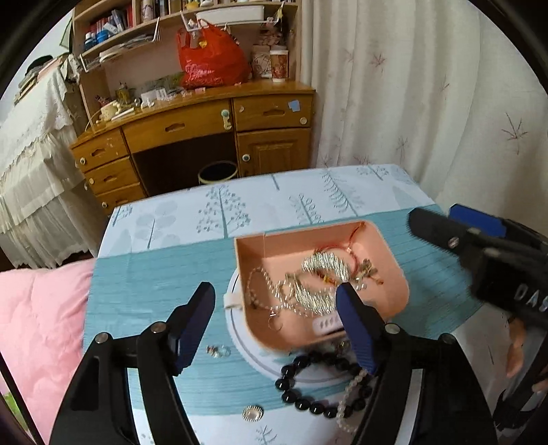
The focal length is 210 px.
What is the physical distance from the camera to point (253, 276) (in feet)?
0.833

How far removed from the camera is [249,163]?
3.073 ft

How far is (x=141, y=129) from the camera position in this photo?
2.250 feet

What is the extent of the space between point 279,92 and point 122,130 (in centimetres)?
68.7

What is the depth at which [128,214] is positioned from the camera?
338 millimetres

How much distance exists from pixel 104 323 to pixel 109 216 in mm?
1068

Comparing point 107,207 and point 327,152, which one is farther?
point 107,207

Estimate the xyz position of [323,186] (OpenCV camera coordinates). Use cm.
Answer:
(9.4, -8.4, 37.5)

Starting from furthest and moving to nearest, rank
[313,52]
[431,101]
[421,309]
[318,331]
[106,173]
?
[106,173] > [313,52] > [431,101] > [421,309] > [318,331]

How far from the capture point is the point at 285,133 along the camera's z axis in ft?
2.815

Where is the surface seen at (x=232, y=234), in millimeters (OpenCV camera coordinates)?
(-59, 4, 304)

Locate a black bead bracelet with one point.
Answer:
(308, 404)

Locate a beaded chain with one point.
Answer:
[260, 277]

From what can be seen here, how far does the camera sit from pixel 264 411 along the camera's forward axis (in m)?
0.153

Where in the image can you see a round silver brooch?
[252,413]

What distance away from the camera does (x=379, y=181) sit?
0.390 metres

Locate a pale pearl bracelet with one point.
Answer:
(341, 409)

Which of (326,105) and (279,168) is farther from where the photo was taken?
(279,168)

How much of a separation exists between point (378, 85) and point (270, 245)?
546 millimetres

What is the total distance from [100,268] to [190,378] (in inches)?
9.23

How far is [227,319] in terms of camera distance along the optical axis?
22.2 centimetres

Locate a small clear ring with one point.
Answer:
[219, 351]
